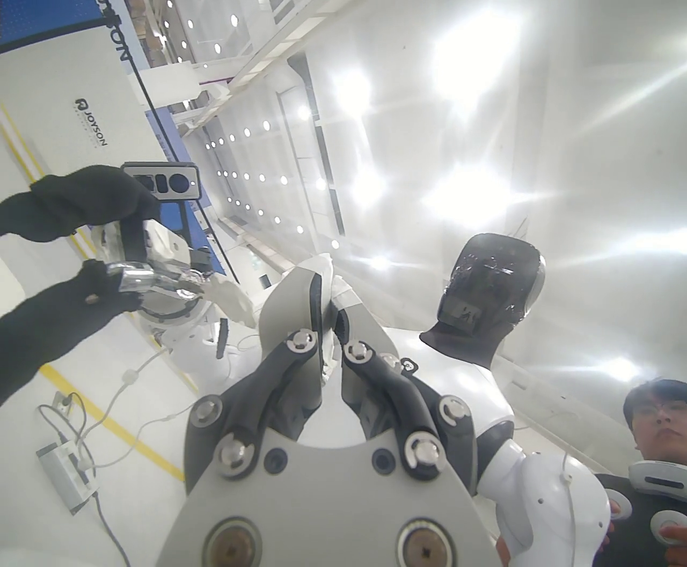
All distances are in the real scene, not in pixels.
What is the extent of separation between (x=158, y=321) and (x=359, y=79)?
558.7 centimetres

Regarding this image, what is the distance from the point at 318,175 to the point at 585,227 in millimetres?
5022

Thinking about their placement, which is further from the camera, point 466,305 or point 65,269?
point 65,269

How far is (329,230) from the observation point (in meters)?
6.637

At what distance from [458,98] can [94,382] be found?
16.564 ft

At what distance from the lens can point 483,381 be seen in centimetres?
42.4

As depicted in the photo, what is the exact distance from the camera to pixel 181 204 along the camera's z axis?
0.264m

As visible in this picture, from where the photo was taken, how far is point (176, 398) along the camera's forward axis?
269.0cm

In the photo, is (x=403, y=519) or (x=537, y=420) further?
(x=537, y=420)

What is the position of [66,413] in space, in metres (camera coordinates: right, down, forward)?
(-1.332, 0.647, 1.168)

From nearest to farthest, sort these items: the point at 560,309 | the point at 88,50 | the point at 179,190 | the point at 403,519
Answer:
1. the point at 403,519
2. the point at 179,190
3. the point at 88,50
4. the point at 560,309

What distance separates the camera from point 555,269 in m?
3.581

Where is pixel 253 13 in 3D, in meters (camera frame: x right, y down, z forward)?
(-1.555, -5.193, 4.560)

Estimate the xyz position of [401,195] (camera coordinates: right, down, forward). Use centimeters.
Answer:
(128.4, -166.8, 485.3)

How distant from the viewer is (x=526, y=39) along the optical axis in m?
2.726

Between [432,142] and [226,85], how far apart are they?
5045 millimetres

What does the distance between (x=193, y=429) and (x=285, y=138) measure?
287.78 inches

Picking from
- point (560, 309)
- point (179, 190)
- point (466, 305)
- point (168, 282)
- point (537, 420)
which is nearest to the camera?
point (168, 282)

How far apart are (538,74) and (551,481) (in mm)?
4319

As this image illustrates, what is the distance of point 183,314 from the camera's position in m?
0.276

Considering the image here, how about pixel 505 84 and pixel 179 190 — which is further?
pixel 505 84

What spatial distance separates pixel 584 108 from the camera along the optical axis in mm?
2636

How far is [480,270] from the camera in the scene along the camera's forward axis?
0.504 meters
